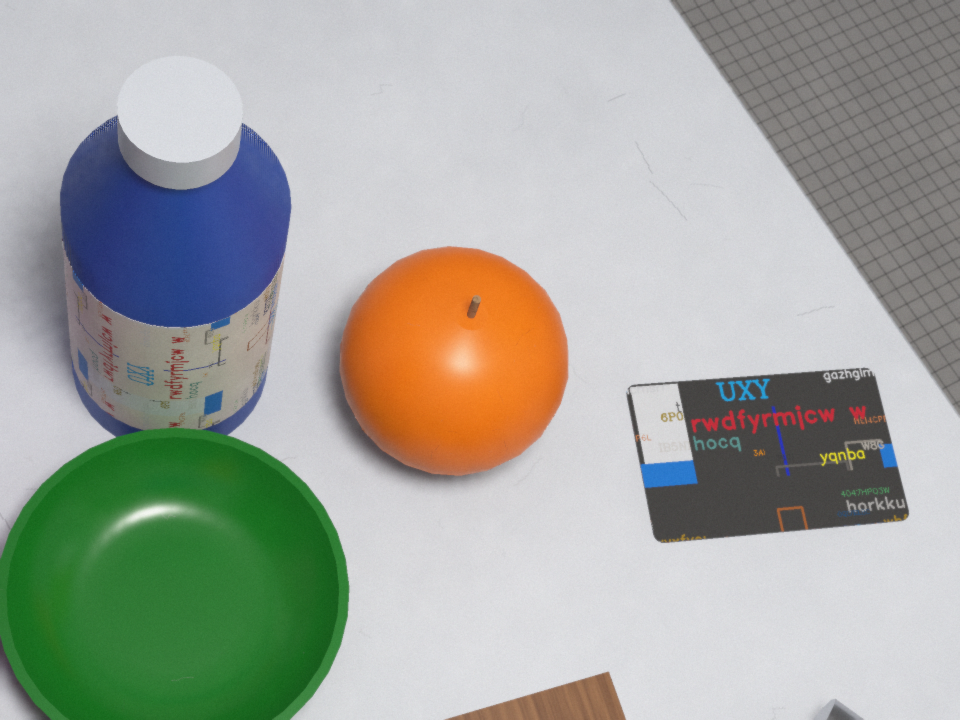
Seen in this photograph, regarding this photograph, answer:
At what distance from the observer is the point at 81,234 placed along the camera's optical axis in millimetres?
484

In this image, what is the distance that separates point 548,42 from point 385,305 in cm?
15.8

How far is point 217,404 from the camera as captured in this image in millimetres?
554

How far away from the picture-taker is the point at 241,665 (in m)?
0.550

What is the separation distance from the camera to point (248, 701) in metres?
0.542

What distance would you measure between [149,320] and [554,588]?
16.0 centimetres

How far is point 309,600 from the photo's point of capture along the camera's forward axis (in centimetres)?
55.5

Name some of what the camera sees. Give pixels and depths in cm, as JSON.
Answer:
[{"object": "card", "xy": [765, 454], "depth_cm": 61.0}]

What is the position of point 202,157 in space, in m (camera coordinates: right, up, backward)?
(-0.066, 0.048, -0.452)

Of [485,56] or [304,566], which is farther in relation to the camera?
[485,56]

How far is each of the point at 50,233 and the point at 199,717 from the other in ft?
0.543

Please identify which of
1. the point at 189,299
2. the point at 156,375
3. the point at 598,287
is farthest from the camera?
the point at 598,287

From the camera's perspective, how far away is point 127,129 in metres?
0.452

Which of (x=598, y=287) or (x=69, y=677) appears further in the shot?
(x=598, y=287)

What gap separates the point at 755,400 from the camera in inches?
24.30

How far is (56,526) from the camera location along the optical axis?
1.805ft

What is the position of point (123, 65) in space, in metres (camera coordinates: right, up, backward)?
(-0.119, 0.098, -0.632)

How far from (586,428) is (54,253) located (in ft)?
0.583
